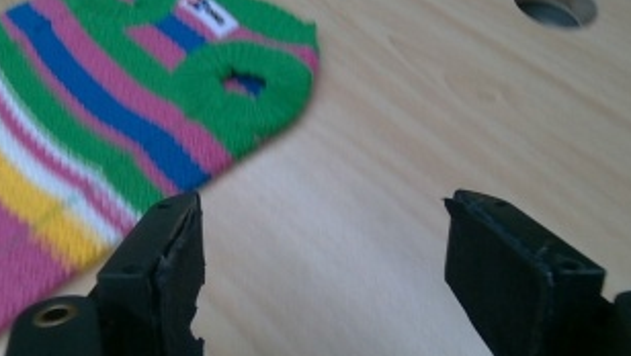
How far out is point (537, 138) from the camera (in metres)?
0.225

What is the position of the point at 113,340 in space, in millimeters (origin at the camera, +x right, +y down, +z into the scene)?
(-32, 26, 67)

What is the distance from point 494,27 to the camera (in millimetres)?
266

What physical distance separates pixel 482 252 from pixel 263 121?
0.475 feet

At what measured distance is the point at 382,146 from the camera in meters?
0.216

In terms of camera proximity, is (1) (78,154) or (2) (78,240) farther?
(1) (78,154)

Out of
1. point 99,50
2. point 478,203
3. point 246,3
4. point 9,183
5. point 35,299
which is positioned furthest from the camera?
point 246,3

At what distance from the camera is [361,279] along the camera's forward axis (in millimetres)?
180

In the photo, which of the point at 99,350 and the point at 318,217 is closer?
the point at 99,350

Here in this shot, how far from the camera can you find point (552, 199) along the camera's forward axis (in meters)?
0.206

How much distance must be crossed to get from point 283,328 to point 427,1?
21.2 cm

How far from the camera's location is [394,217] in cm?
19.6

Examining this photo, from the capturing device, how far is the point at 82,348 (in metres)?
0.057

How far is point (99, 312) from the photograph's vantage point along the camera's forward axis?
0.066 m

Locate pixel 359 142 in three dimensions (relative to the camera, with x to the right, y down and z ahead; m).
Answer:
(0.021, -0.017, 0.216)

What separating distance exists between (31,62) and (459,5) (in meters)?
0.243

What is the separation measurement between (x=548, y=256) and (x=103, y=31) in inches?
9.45

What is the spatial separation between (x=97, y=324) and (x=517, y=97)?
9.11 inches

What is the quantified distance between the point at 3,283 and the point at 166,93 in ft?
0.357

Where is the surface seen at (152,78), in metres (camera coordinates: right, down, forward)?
(-0.082, -0.050, 0.219)

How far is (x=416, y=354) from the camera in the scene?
16.6 cm

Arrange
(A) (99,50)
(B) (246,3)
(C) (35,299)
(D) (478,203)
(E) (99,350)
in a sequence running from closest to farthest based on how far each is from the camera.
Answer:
1. (E) (99,350)
2. (D) (478,203)
3. (C) (35,299)
4. (A) (99,50)
5. (B) (246,3)

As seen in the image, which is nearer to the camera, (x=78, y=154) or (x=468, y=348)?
(x=468, y=348)
